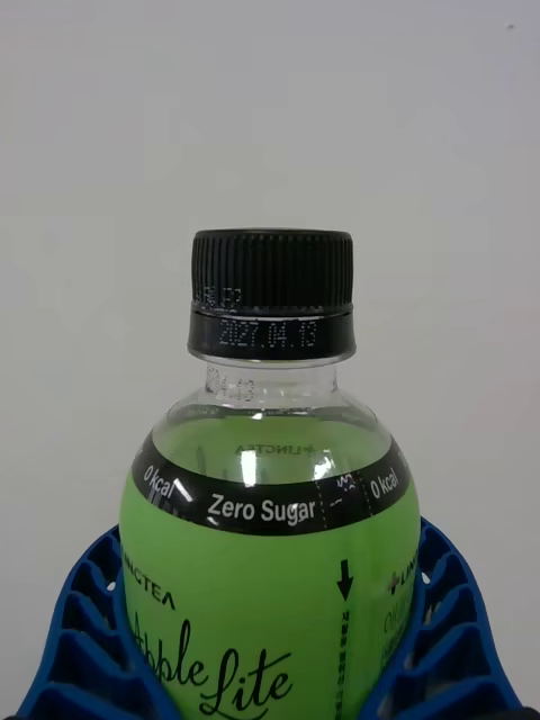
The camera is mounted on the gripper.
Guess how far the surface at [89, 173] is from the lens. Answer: Approximately 26.4 centimeters.
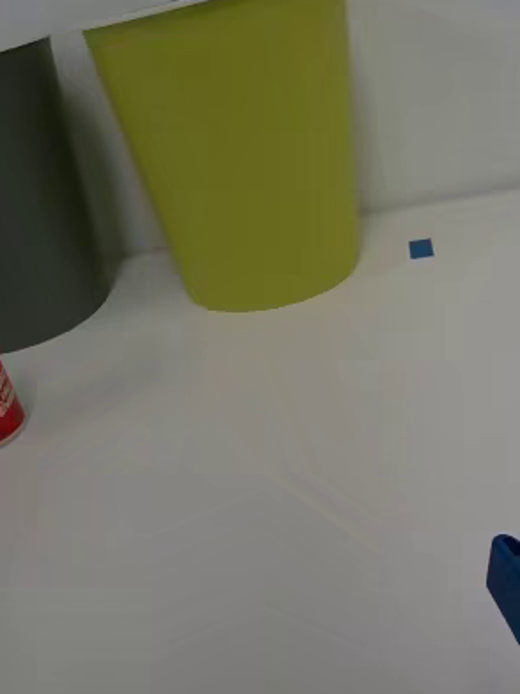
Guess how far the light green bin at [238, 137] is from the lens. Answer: Approximately 48.2 centimeters.
